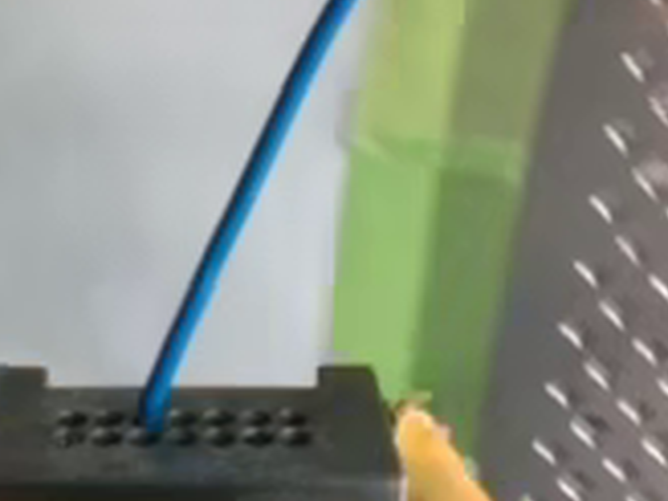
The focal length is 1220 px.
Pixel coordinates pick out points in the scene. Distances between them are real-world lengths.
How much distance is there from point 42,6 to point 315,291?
0.126 meters

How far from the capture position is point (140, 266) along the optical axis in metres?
0.405

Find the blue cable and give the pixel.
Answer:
(279, 120)

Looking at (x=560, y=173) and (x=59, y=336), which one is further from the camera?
(x=59, y=336)

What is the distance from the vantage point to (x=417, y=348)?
0.384 meters

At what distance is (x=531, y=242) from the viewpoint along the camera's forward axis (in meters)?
0.363

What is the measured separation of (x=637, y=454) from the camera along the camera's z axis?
14.79 inches

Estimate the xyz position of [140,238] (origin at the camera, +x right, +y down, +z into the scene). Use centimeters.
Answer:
(-6.4, -0.4, 40.1)

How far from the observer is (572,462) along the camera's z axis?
1.253ft

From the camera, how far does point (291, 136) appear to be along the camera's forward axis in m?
0.373

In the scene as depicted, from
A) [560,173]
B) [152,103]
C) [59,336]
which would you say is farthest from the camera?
[59,336]

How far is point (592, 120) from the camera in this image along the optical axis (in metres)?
0.348

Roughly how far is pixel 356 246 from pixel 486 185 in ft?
0.143

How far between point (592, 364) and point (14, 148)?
0.649 feet

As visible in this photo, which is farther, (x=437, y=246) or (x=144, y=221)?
(x=144, y=221)

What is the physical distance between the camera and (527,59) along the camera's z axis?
0.347 metres

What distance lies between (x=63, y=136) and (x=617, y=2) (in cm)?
17.5

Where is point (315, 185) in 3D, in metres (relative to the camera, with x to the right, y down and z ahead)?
(-0.006, -0.020, 0.376)
